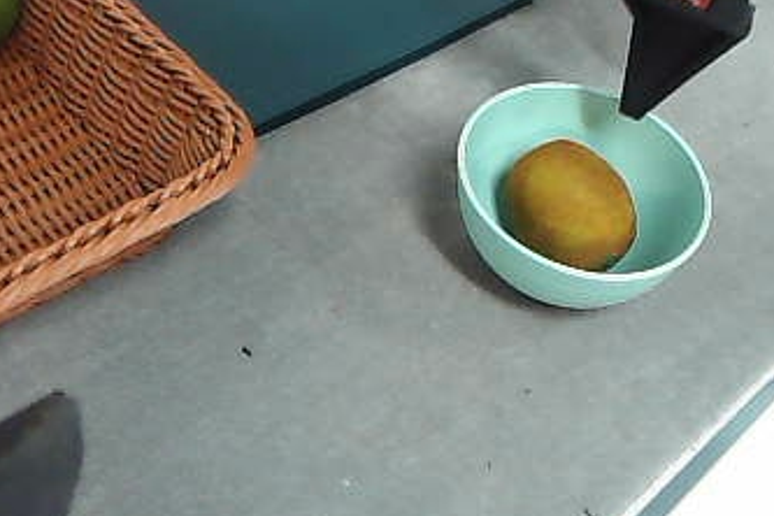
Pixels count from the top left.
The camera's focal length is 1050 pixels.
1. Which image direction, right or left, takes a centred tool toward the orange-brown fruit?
Right.
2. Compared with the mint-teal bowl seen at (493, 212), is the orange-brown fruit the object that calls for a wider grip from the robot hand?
No.
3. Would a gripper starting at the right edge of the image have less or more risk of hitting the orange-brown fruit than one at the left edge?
More.
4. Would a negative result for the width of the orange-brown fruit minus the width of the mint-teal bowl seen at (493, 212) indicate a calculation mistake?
No.
